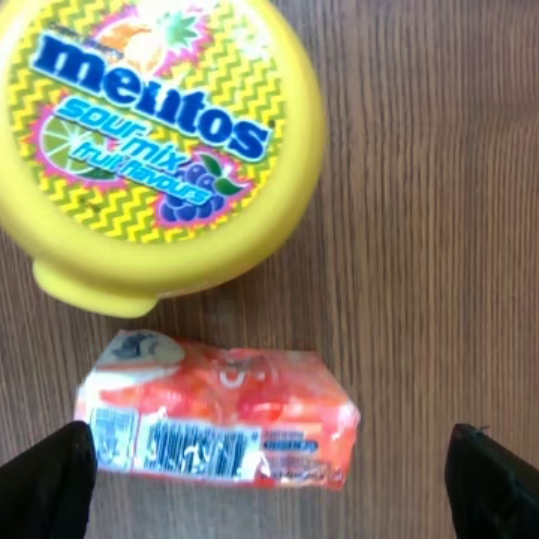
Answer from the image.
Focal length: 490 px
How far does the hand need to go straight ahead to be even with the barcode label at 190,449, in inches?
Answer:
Approx. 0.7in.
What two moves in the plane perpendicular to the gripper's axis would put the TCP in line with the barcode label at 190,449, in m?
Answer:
0.020m to the left, 0.020m down.
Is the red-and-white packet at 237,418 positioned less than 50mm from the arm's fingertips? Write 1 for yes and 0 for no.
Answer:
1
